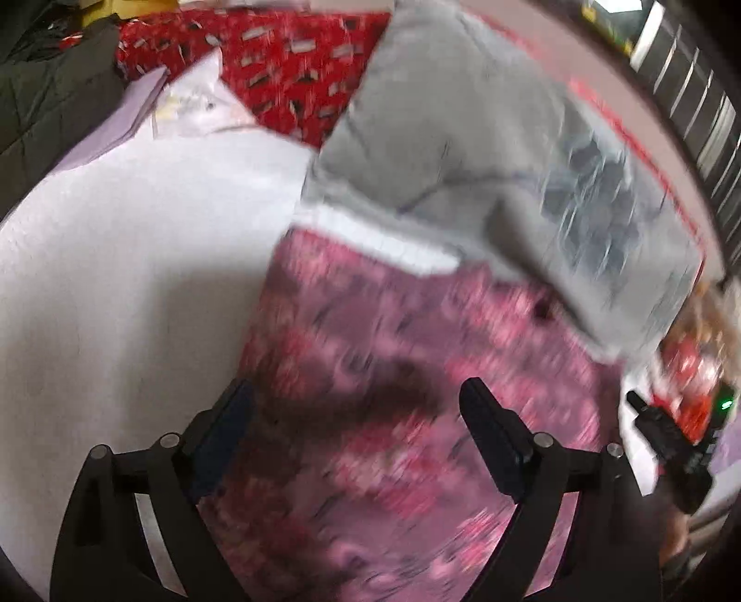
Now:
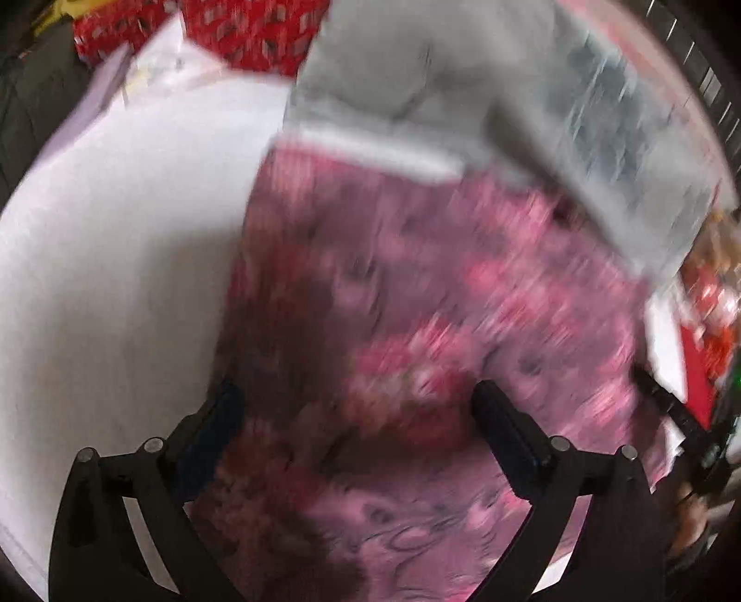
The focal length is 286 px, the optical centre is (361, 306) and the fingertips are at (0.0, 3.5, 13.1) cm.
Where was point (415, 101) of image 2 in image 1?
[425, 196]
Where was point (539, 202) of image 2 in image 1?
[525, 297]
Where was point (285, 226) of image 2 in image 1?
[298, 306]
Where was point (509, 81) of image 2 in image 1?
[512, 185]
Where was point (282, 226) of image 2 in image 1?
[295, 306]
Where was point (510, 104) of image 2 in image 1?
[510, 207]
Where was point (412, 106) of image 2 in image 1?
[420, 201]
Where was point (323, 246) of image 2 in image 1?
[329, 329]
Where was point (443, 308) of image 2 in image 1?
[423, 403]
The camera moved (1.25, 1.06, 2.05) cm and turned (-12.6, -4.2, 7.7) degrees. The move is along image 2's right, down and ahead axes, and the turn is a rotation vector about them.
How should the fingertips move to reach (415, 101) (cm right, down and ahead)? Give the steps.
Same point in image 1: (425, 196)
Lens distortion: too large to triangulate
Depth ~ 18.9 cm
Right of the camera ~ 4.5 cm
Down from the camera ~ -17.0 cm
From the fingertips = (right, down, depth) - fingertips = (4.5, -17.0, 18.9) - (0.0, 3.5, 13.1) = (4.5, -20.5, 5.8) cm
Is that point where the fingertips would close? no
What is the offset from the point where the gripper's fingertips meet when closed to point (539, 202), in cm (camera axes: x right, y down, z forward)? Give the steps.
Same point in image 1: (525, 297)
Lens distortion: too large to triangulate
Depth ~ 20.5 cm
Right of the camera ~ 15.8 cm
Down from the camera ~ -9.2 cm
From the fingertips = (right, down, depth) - fingertips = (15.8, -9.2, 20.5) - (0.0, 3.5, 13.1) = (15.8, -12.7, 7.4) cm
Is that point where the fingertips would close? no
